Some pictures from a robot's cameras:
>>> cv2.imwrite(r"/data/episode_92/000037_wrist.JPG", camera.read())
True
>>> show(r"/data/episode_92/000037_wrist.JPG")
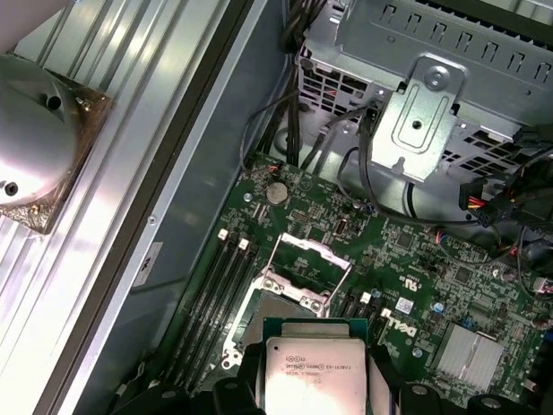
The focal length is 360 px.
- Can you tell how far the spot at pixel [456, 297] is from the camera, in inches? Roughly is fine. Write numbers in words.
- Twelve inches.
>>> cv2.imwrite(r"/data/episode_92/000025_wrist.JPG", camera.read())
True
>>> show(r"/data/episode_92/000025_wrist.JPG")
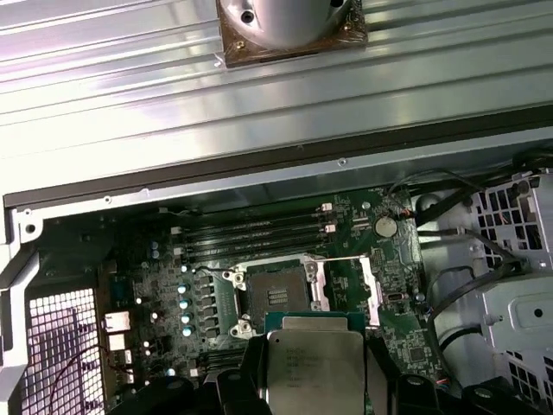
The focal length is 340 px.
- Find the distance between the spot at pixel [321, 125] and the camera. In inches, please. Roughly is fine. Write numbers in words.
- Fifteen inches.
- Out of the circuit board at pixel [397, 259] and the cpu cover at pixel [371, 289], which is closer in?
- The cpu cover.
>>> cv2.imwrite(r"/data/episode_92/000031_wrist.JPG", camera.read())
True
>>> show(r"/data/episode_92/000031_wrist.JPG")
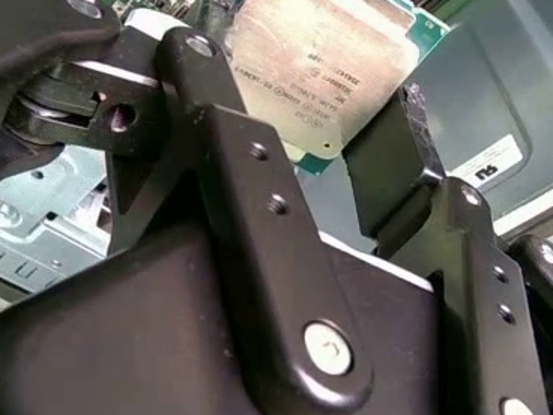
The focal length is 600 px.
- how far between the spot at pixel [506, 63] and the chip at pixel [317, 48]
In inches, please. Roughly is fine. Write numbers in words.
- Six inches.
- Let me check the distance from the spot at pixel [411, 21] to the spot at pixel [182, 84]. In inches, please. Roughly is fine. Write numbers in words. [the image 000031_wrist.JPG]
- Three inches.
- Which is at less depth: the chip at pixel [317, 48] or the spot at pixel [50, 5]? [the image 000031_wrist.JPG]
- The spot at pixel [50, 5].
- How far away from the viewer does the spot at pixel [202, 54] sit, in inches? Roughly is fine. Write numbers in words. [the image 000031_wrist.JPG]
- Four inches.
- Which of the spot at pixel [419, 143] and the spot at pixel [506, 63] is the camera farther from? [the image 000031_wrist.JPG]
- The spot at pixel [506, 63].
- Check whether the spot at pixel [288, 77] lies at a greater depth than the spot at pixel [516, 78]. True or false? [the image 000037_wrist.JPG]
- True.
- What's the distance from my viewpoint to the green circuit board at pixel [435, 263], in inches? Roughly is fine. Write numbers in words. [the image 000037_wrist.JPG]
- Twelve inches.
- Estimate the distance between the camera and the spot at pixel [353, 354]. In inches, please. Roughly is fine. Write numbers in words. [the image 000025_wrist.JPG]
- Six inches.
